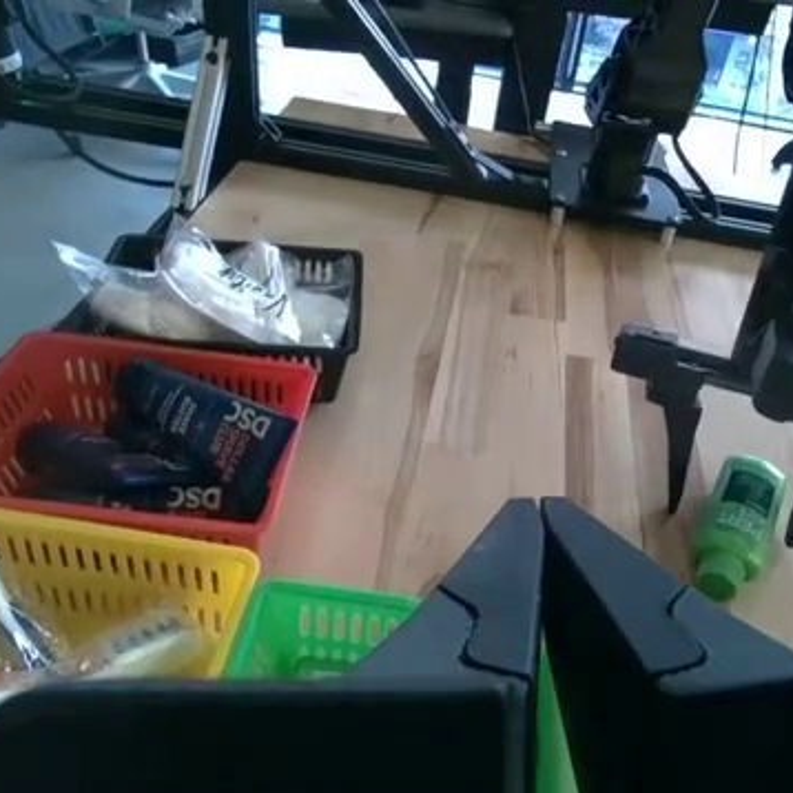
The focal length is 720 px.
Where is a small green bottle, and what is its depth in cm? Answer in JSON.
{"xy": [734, 534], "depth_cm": 38.2}
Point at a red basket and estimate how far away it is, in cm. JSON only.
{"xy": [49, 384], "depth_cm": 37.2}
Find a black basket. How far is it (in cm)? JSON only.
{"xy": [138, 246], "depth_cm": 44.3}
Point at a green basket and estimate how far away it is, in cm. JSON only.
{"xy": [315, 627], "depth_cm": 29.2}
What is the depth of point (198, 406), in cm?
34.0
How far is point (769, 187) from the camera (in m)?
0.764
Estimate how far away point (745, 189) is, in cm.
74.7
